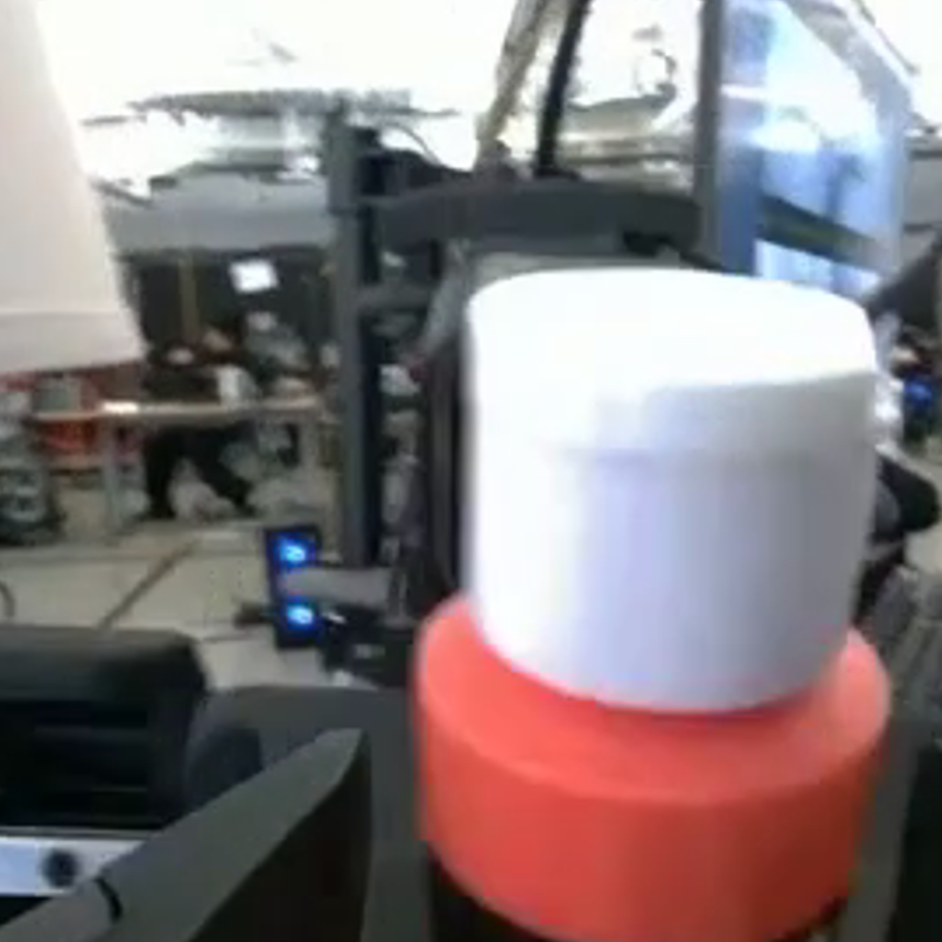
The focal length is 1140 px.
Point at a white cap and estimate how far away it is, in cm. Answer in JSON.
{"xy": [667, 379], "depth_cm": 6.0}
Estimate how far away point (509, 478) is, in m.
0.07
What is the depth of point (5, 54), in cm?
29.1
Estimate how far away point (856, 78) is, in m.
1.09
